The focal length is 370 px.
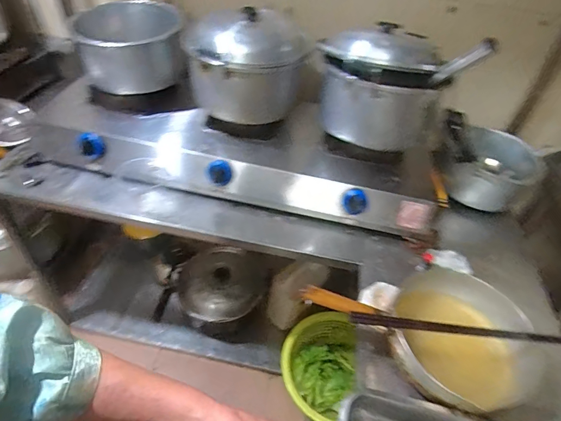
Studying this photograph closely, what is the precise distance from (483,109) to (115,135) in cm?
97.2

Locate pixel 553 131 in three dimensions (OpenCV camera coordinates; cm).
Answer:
(75.2, -21.7, 101.7)

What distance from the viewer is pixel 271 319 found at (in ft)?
4.149

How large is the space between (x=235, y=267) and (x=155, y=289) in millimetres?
354

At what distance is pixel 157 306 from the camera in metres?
1.369

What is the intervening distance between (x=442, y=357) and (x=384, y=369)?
105 mm

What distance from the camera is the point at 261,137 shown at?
897mm

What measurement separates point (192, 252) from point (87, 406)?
1139mm

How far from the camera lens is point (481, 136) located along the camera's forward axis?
40.06 inches

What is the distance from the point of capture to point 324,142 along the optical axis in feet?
2.919

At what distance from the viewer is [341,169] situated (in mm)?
865

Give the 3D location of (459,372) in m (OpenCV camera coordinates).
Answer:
(0.308, 0.279, 0.635)

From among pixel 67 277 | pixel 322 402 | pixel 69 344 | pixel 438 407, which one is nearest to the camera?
pixel 69 344

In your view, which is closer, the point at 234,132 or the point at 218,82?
the point at 218,82

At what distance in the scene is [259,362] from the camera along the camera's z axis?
4.169 feet

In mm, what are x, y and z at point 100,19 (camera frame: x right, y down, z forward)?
(-447, -475, 916)

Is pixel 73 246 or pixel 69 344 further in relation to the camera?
pixel 73 246

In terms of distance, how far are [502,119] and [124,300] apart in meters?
1.401

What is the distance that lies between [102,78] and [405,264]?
2.841 ft

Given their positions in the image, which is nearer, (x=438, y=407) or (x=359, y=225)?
(x=438, y=407)

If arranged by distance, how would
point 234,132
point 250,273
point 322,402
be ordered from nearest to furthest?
point 234,132
point 322,402
point 250,273

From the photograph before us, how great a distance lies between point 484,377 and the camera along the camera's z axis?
61.8 centimetres

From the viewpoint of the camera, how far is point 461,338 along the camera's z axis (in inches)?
25.57
